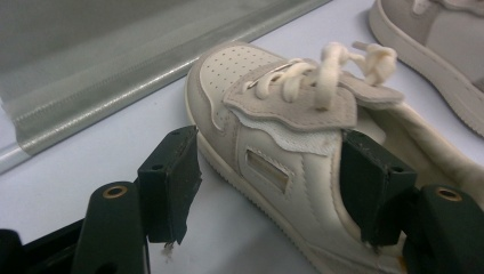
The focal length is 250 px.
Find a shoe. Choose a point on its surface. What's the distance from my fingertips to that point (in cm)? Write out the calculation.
Where the fingertips would meet: pixel (263, 153), depth ≈ 11.4 cm
Shoe: pixel (276, 107), depth ≈ 9.9 cm
Forward = object depth − fingertip depth = 9.9 − 11.4 = -1.5 cm
Right of the fingertips ≈ 0.4 cm
Down from the fingertips ≈ -1.9 cm
Distance = √(forward² + right² + down²) = √((-1.5)² + 0.4² + (-1.9)²) = 2.5 cm
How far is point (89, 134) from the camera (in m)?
0.153
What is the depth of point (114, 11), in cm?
21.8
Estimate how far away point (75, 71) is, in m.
0.177
